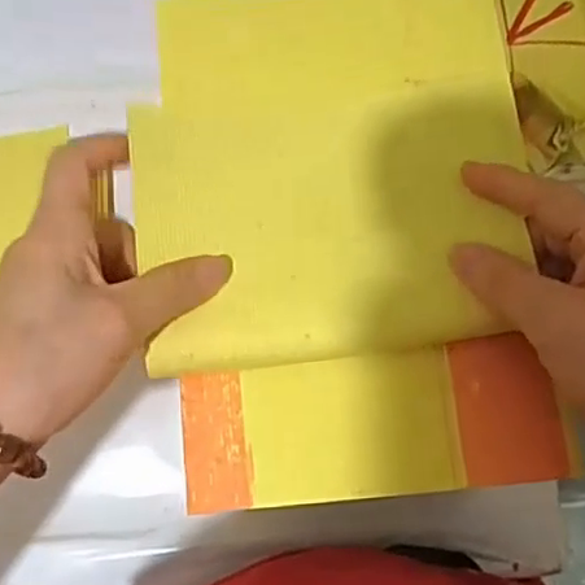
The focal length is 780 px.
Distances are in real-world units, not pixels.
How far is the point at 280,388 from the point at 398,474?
57 millimetres

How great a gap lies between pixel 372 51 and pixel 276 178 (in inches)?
3.14

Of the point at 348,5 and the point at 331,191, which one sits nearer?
the point at 331,191

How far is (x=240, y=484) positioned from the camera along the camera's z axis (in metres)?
0.310

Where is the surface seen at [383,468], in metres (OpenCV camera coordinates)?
(0.036, 0.069, 0.313)

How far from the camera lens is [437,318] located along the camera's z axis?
0.303 m

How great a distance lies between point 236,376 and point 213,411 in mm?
17

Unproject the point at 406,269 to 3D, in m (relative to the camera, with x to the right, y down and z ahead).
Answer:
(0.045, -0.009, 0.312)

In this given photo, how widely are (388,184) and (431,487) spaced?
0.401ft

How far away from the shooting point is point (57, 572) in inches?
17.12

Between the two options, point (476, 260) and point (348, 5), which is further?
point (348, 5)

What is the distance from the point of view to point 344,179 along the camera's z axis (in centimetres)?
32.6

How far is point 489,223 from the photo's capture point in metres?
0.314

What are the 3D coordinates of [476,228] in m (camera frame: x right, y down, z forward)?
(0.074, -0.026, 0.315)

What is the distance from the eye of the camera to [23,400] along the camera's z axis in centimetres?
25.2

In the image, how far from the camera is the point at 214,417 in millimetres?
316

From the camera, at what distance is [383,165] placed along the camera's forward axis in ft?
1.074

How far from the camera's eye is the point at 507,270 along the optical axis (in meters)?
0.291

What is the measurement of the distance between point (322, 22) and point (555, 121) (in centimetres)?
78.3

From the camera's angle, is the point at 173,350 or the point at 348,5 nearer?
the point at 173,350

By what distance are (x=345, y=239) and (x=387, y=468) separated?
0.303ft
